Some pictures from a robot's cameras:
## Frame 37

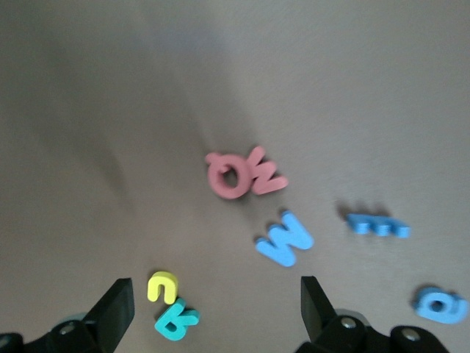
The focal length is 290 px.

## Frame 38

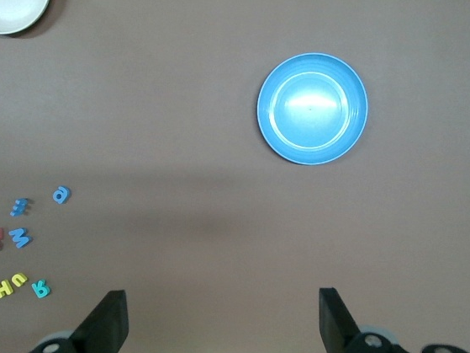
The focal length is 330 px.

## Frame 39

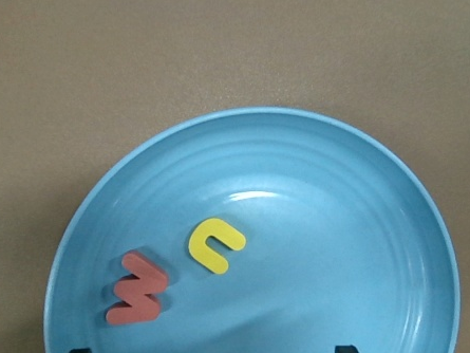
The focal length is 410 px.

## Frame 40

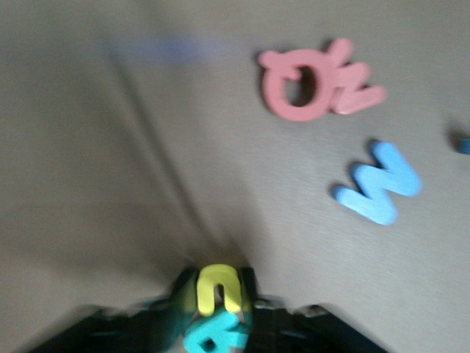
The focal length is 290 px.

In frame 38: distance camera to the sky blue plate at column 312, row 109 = 59.5 cm.
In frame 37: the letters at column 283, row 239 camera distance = 21.5 cm.
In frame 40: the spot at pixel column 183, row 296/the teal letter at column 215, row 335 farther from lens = The teal letter at column 215, row 335.
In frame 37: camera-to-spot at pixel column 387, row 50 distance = 19.3 cm.
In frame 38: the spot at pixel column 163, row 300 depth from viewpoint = 68.0 cm.
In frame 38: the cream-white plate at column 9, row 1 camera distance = 60.8 cm.
